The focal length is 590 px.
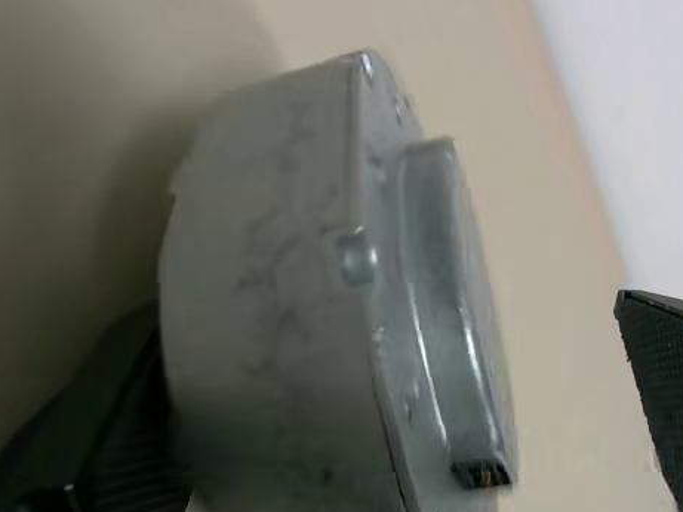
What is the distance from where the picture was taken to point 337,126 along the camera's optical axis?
2.82 inches

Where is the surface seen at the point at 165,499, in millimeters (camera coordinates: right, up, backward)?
(-21, -30, -72)

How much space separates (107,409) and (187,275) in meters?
0.016

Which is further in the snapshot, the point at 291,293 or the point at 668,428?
the point at 668,428

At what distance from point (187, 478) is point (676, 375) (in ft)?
0.223

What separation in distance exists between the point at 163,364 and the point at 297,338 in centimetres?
1.9

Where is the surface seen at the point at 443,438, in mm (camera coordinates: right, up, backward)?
(13, -24, -75)

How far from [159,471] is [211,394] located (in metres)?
0.013

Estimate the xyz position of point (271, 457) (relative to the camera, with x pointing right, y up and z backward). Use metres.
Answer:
(-0.008, -0.023, -0.067)

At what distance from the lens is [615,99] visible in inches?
18.83

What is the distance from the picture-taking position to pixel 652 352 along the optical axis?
88 millimetres

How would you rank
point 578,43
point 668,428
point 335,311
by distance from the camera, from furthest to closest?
point 578,43, point 668,428, point 335,311

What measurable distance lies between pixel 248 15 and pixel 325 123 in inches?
2.54

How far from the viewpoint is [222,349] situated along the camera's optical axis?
65 mm

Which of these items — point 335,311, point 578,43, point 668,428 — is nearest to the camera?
point 335,311

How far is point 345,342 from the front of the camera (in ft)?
0.197

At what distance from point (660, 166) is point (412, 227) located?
0.508 metres

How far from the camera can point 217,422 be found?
68mm

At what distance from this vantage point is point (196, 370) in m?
0.067

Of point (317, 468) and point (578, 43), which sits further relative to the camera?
point (578, 43)

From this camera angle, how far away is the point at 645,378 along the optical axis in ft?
0.296

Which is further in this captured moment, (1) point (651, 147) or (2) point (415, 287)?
(1) point (651, 147)

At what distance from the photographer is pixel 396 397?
6.1 centimetres
